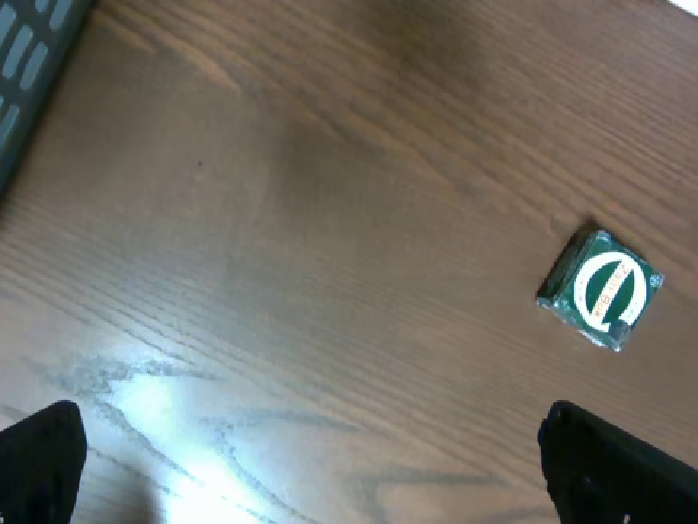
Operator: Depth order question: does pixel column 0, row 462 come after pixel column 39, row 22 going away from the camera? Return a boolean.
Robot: False
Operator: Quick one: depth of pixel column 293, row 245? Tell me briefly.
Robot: Close to 32.2 cm.
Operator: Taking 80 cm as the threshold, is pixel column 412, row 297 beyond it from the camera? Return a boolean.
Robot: False
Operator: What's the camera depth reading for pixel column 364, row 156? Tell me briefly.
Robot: Approximately 33.0 cm.
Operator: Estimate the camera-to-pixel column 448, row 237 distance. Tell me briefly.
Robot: Somewhere near 34.6 cm.
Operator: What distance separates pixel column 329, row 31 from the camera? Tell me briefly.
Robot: Close to 32.1 cm.
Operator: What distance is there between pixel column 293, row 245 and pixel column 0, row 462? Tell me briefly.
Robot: It comes to 25.9 cm.
